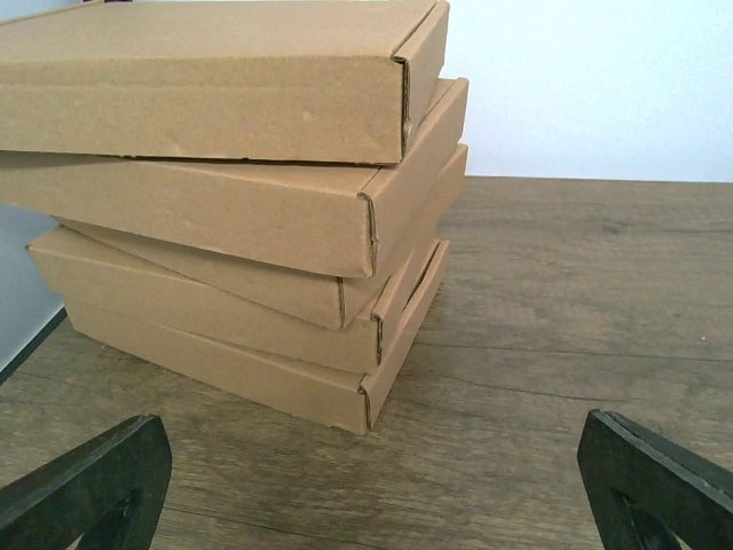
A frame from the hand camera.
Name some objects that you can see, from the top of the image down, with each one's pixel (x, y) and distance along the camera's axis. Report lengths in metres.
- brown cardboard box: [341, 81], 0.130 m
- brown cardboard box: [345, 221], 0.140 m
- brown cardboard box: [78, 267], 0.232 m
- brown cardboard box: [332, 303], 0.170 m
- brown cardboard box: [353, 402], 0.204 m

